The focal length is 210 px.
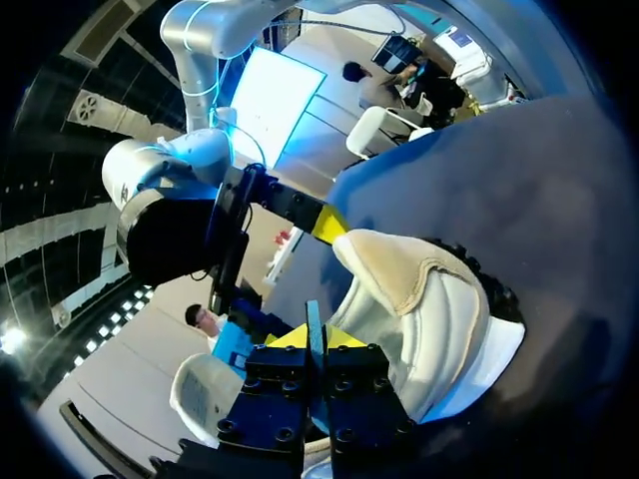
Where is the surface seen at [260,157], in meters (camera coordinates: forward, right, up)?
(1.842, -0.551, 0.832)

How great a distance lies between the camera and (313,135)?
6.223 ft

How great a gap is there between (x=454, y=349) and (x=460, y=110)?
2431 millimetres

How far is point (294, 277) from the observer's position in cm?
71.0

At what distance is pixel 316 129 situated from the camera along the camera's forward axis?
6.100 ft

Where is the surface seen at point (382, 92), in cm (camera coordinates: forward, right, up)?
(141.8, 56.2, 131.7)

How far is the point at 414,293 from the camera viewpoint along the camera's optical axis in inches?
2.82

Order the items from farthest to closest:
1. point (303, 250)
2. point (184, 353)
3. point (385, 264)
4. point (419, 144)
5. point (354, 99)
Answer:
1. point (184, 353)
2. point (354, 99)
3. point (303, 250)
4. point (419, 144)
5. point (385, 264)

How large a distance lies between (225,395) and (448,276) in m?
0.149

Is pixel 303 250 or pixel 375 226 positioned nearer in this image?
pixel 375 226

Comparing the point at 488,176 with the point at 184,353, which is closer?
the point at 488,176

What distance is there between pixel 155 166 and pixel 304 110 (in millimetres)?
1683

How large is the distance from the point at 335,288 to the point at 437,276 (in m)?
0.304

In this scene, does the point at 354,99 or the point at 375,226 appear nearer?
the point at 375,226

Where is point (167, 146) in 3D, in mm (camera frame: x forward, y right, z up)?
(225, -220, 143)

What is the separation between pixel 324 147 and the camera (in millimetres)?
1955

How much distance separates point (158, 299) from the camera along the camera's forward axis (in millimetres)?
2008

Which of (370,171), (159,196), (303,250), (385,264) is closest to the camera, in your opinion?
(385,264)

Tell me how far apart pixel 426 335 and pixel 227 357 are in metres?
0.503

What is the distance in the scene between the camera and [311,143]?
6.351ft

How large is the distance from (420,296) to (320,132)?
2.128m

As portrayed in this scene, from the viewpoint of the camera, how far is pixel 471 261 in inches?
3.72

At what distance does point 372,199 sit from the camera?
42.8 centimetres
